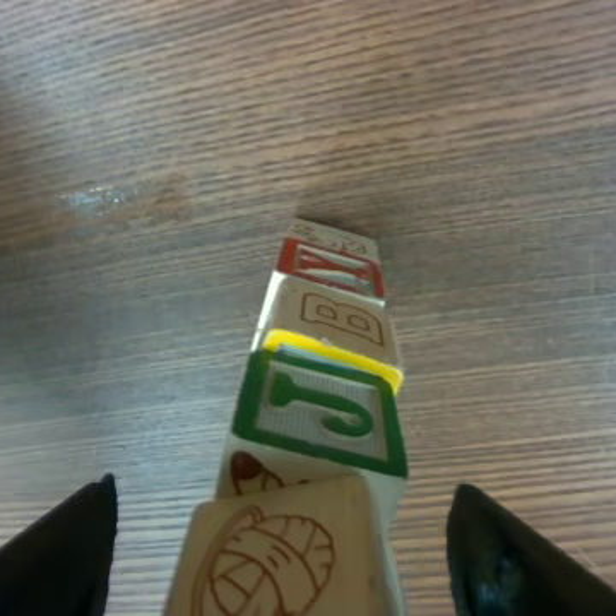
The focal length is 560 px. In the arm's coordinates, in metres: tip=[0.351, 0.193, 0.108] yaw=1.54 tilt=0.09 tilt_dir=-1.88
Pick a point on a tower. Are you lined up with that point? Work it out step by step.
Tower: at (329, 317)
Where the gripper would land: (311, 275)
Offset right in the image ≈ 0.006 m
Offset up in the image ≈ 0.019 m (as if seen from straight overhead; perspective puts the point's pixel below the landing spot)
Image right, in the arm's axes = (cos(yaw), sin(yaw)) = (cos(1.54), sin(1.54)) = (0.031, 1.000)
Image up, in the arm's axes = (-sin(yaw), cos(yaw)) = (-1.000, 0.031)
Move = offset right · image right + offset up · image up = 0.006 · (0.031, 1.000) + 0.019 · (-1.000, 0.031) = (-0.019, 0.007) m
Target = tip + move = (0.351, 0.193) + (-0.019, 0.007) = (0.332, 0.200) m
Distance to move = √((-0.019)² + 0.007²) = 0.02025 m
Lined up (within 0.02 m)? 0.02025 ≥ 0.02, so no
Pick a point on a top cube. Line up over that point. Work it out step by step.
Top cube: at (288, 524)
Where the gripper would land: (311, 275)
Offset right in the image ≈ 0.002 m
Offset up in the image ≈ 0.018 m (as if seen from straight overhead; perspective puts the point's pixel below the landing spot)
Image right, in the arm's axes = (cos(yaw), sin(yaw)) = (cos(1.54), sin(1.54)) = (0.031, 1.000)
Image up, in the arm's axes = (-sin(yaw), cos(yaw)) = (-1.000, 0.031)
Move = offset right · image right + offset up · image up = 0.002 · (0.031, 1.000) + 0.018 · (-1.000, 0.031) = (-0.018, 0.003) m
Target = tip + move = (0.351, 0.193) + (-0.018, 0.003) = (0.333, 0.196) m
Distance to move = √((-0.018)² + 0.003²) = 0.018 m
Lined up already (within 0.02 m)? 0.018 < 0.02, so yes
